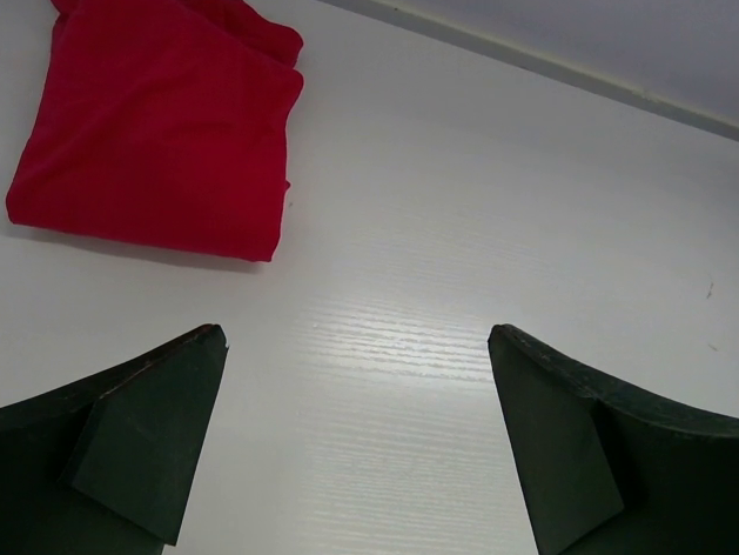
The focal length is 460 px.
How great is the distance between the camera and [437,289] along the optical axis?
34.0cm

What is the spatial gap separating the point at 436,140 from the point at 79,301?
0.282m

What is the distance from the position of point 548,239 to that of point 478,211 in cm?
6.6

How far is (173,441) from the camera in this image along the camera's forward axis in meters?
0.110

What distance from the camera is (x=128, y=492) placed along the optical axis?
91 millimetres

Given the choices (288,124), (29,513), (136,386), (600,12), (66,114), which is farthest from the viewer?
(600,12)

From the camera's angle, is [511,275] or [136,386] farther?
[511,275]

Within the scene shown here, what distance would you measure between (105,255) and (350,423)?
0.185 metres

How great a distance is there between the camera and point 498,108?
16.11 inches

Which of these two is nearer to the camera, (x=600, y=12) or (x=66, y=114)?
(x=66, y=114)

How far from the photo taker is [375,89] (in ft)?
1.235

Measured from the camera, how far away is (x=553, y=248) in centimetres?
38.2

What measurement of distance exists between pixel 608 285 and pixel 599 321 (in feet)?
0.116

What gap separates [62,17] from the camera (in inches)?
11.82

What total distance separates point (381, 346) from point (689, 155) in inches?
15.53

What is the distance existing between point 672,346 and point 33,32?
0.540 metres

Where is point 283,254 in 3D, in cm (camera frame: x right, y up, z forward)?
(-5.8, 1.6, 31.4)

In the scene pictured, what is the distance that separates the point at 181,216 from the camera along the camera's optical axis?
0.268 meters

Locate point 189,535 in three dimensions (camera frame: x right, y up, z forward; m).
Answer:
(-0.100, -0.143, 0.252)

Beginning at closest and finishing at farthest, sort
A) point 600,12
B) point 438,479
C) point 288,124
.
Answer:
point 438,479 → point 288,124 → point 600,12

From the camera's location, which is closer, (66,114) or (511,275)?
(66,114)

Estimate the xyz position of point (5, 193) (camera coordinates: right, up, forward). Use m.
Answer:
(-0.219, 0.050, 0.276)

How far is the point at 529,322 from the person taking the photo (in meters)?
0.354
